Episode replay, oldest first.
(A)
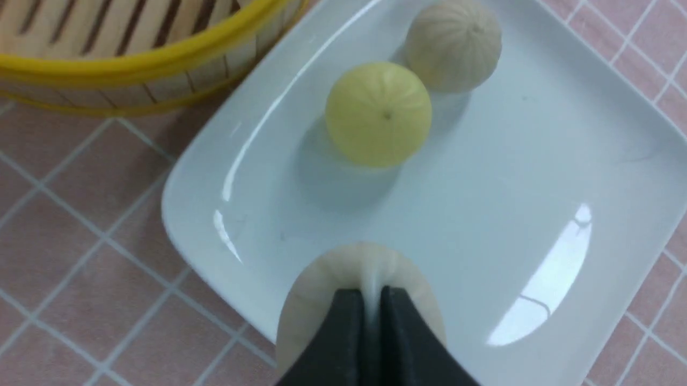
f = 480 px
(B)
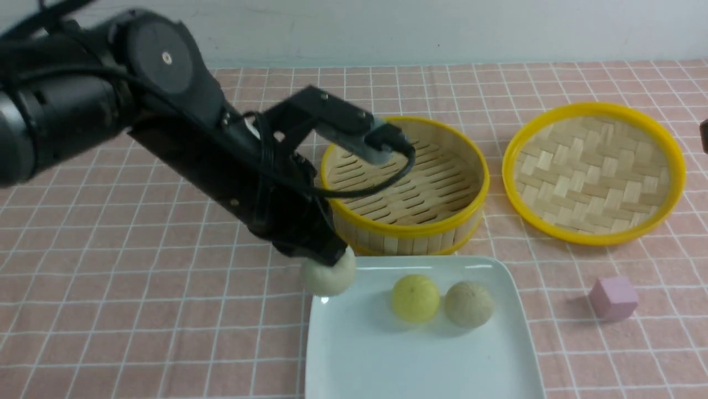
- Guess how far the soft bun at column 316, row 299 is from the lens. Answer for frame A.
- About 13.4 centimeters.
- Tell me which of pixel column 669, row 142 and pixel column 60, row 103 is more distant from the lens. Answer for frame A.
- Pixel column 669, row 142 is farther.
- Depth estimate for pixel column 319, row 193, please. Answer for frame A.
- It's roughly 26.0 centimeters from the lens.
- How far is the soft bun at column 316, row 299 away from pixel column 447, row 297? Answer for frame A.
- Somewhere around 15.2 centimeters.
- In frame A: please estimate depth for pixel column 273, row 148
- Depth: 25.3 centimeters.
